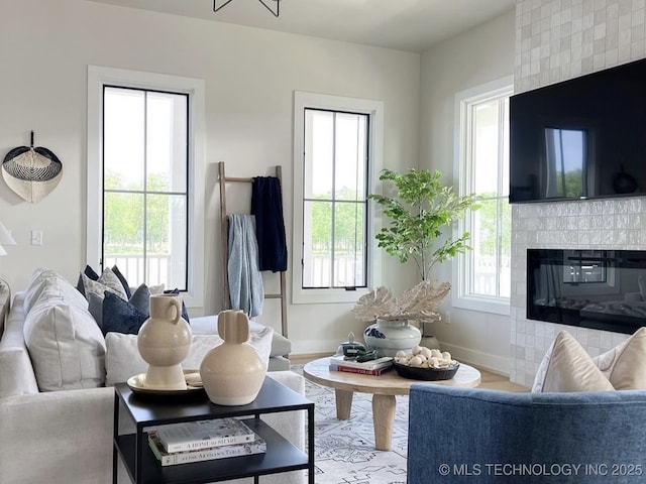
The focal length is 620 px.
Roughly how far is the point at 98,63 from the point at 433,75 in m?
3.13

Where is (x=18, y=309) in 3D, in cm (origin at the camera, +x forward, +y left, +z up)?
(325, 160, -35)

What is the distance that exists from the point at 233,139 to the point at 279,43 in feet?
3.30

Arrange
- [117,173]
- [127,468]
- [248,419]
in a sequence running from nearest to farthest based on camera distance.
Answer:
1. [127,468]
2. [248,419]
3. [117,173]

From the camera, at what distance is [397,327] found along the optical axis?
3.32m

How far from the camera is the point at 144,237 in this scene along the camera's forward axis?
5320 mm

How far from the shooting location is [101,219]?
16.8 feet

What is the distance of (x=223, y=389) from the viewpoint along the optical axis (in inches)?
64.5

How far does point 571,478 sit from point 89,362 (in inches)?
57.2

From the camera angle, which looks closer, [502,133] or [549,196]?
[549,196]

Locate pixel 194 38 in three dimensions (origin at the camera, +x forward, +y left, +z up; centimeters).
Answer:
(534, 111, 176)

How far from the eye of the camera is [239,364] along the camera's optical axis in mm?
1643

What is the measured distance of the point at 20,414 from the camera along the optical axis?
1.77 m

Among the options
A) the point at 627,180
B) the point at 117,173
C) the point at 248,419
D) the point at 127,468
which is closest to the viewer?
the point at 127,468

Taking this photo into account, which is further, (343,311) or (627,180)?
(343,311)

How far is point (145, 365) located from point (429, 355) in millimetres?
1524

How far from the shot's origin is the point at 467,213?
569 cm

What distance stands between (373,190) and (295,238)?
97cm

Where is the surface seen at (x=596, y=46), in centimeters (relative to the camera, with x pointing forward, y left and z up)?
(401, -177, 127)

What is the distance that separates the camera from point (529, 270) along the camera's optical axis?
4547 millimetres

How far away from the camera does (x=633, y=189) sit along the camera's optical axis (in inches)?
145

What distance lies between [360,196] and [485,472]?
495cm
